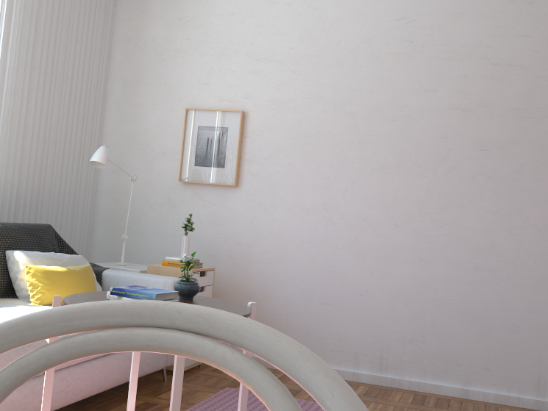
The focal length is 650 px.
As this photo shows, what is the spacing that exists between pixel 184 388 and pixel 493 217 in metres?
2.11

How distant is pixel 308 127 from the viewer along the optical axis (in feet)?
14.4

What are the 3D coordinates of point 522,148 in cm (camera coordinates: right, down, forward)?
(154, -35, 395)

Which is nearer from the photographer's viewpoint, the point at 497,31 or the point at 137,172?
the point at 497,31

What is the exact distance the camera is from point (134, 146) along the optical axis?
4817 millimetres

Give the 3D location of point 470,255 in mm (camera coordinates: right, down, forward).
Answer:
(1226, 313, 4016)

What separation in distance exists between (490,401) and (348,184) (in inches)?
63.1

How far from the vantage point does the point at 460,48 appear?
410cm

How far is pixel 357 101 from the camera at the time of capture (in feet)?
14.1

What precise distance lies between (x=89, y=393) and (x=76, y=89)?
87.3 inches

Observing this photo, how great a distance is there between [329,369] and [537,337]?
3.84 m

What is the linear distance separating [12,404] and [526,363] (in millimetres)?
2853

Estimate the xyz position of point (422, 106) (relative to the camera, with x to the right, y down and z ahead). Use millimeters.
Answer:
(959, -641, 4155)

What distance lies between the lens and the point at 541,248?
388 cm

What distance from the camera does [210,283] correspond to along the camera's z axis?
4.26 metres

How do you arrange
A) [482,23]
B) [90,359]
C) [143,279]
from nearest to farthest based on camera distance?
1. [90,359]
2. [143,279]
3. [482,23]

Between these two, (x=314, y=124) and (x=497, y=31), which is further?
(x=314, y=124)

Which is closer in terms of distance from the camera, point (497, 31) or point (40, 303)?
point (40, 303)

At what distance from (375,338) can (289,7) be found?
2310mm

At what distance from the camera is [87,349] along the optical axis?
48 centimetres

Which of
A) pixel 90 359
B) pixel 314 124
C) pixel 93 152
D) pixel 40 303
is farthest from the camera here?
pixel 93 152

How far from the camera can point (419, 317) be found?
13.4ft

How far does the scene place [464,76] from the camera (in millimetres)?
4081
